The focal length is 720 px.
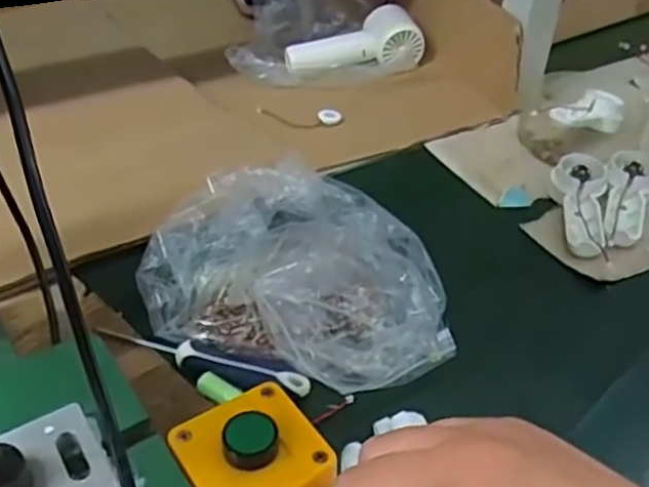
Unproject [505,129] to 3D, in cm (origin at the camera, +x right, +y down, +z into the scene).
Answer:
(17.9, -11.2, 70.3)

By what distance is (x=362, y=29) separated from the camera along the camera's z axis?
0.798m

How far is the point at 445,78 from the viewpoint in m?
0.766

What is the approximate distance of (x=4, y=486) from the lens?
0.332 m

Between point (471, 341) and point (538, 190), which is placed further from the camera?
point (538, 190)

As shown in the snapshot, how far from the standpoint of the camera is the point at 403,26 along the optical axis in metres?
0.782

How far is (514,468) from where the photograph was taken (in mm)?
214

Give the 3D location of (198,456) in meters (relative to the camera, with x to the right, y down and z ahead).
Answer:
(-0.064, 0.109, 0.374)

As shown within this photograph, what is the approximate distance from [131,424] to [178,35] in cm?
62.7

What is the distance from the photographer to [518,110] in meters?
0.716

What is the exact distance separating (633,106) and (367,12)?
0.307 metres

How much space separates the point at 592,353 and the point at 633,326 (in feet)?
0.140

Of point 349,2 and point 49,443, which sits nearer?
point 49,443

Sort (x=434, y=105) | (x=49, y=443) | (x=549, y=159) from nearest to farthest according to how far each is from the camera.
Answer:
(x=49, y=443)
(x=549, y=159)
(x=434, y=105)

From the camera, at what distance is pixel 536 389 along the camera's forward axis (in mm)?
489

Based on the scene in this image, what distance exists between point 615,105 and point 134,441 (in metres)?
0.548

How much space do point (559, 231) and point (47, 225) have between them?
42.5 cm

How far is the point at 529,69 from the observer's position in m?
0.695

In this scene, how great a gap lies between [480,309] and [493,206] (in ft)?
0.392

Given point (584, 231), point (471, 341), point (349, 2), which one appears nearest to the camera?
point (471, 341)

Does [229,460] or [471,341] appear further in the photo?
[471,341]

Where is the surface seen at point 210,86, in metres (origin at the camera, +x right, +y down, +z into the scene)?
(-0.117, -0.161, 0.746)

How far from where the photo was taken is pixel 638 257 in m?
0.566
